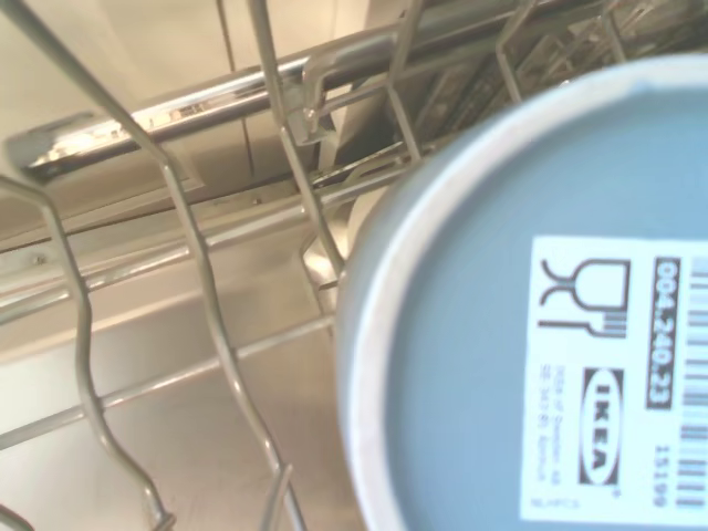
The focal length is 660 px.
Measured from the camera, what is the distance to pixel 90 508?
43.8 centimetres

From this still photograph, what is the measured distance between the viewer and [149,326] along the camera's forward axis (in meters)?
0.468

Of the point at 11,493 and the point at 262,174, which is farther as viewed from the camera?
the point at 262,174

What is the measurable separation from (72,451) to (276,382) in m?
0.148

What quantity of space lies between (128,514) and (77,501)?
0.110ft

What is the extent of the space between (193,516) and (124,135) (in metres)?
0.332

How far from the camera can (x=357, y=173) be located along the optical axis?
0.502 meters

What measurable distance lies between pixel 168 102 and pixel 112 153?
0.027 metres

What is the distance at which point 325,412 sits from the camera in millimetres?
524

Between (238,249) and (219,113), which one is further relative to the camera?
(238,249)

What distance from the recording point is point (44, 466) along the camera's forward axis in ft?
1.427

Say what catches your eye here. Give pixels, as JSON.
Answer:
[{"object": "mug", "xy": [531, 321]}]

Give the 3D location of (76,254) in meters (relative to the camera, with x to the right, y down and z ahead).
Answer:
(-0.194, -0.010, 0.452)

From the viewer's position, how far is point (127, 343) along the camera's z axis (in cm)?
46.2

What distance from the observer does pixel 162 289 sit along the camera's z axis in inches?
18.57

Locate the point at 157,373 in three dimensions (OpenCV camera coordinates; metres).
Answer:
(-0.144, 0.073, 0.467)

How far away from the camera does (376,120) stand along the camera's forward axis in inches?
20.26
